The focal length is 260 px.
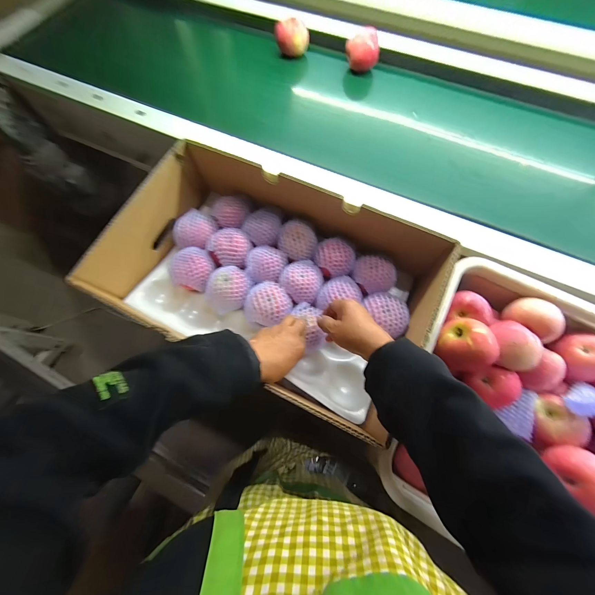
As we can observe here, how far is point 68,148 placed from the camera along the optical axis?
0.656 metres

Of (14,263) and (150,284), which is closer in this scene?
(150,284)

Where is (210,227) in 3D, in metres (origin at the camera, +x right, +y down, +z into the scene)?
(-0.164, -0.132, 0.484)

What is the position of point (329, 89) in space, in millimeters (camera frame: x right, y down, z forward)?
(79, -507, 623)

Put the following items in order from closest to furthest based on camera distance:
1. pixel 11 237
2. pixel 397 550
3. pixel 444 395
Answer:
pixel 397 550 → pixel 444 395 → pixel 11 237

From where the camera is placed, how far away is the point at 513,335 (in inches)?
13.23

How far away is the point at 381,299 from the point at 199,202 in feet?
1.369

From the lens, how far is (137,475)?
69.3 cm

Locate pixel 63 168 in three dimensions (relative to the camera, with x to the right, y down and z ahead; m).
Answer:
(-0.630, -0.346, 0.689)

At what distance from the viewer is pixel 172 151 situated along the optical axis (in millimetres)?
431

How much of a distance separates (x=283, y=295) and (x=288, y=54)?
0.547 meters

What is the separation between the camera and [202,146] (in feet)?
1.434

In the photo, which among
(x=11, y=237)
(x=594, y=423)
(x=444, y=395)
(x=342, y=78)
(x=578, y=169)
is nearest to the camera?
(x=444, y=395)

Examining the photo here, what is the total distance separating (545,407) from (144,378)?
51.0 centimetres

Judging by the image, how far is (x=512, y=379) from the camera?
347 millimetres

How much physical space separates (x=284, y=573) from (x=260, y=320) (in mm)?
311

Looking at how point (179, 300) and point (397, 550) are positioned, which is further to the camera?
point (179, 300)

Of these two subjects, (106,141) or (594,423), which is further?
(106,141)

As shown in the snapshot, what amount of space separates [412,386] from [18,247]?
2095 mm

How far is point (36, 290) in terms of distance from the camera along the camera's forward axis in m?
1.549

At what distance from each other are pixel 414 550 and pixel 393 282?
0.350m

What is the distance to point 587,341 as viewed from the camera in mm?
358

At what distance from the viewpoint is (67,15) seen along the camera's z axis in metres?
0.632
